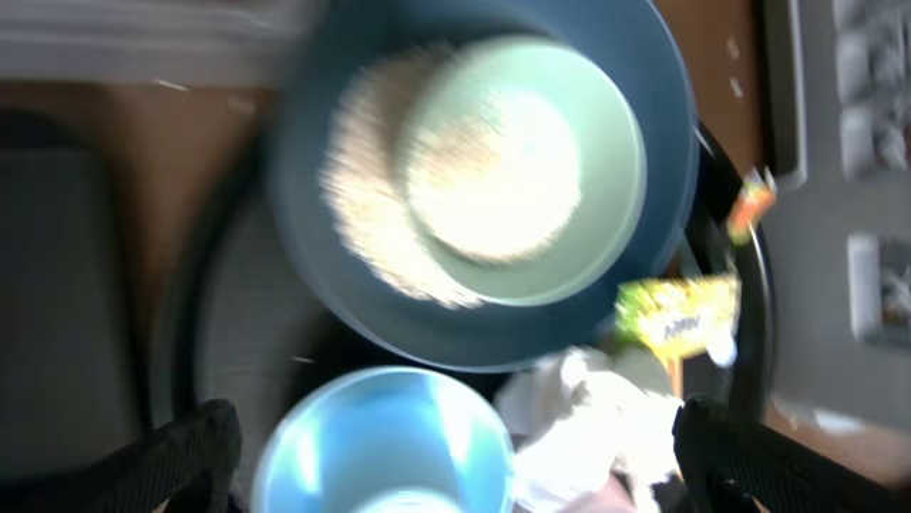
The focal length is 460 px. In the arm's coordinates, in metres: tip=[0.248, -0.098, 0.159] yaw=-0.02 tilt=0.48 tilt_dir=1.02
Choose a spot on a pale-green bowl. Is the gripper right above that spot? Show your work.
Pale-green bowl: pixel (507, 64)
Going straight down, the gripper lands at: (387, 311)
Gap right in the image: about 0.053 m
Gap up in the image: about 0.117 m
Image right, in the arm's axes = (cos(yaw), sin(yaw)) = (cos(-0.02), sin(-0.02)) = (1.000, -0.020)
Image up, in the arm's axes = (-sin(yaw), cos(yaw)) = (0.020, 1.000)
Move = gap right * image right + gap up * image up = 0.053 * (1.000, -0.020) + 0.117 * (0.020, 1.000) = (0.055, 0.116) m
Goal = tip + move = (0.248, -0.098) + (0.055, 0.116) = (0.303, 0.018) m
Length of the move = sqrt(0.055^2 + 0.116^2) = 0.128 m
Lined up (within 0.02 m)? 0.128 >= 0.02, so no
